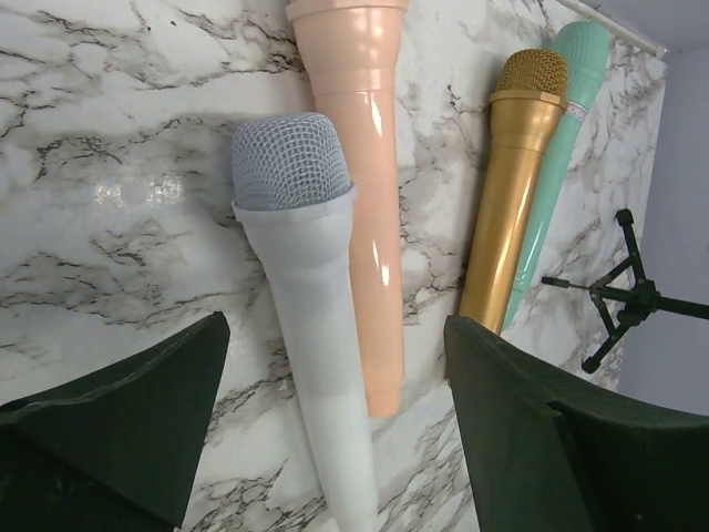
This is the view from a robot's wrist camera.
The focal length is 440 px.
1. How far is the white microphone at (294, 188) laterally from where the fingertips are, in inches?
Relative to the jaws, the side-to-side position of the white microphone at (294, 188) is 0.6 inches to the left.
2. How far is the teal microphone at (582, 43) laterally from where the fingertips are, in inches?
Relative to the jaws, the side-to-side position of the teal microphone at (582, 43) is 6.6 inches to the right.
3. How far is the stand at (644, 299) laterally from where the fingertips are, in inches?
Relative to the jaws, the side-to-side position of the stand at (644, 299) is 11.5 inches to the right.
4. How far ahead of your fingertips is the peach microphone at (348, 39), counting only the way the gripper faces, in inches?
The gripper's remaining advance to be level with the peach microphone at (348, 39) is 3.8 inches.
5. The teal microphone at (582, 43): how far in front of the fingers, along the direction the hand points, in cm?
The fingertips would draw level with the teal microphone at (582, 43) after a forward move of 24.1 centimeters.
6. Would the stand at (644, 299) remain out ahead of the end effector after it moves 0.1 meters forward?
yes
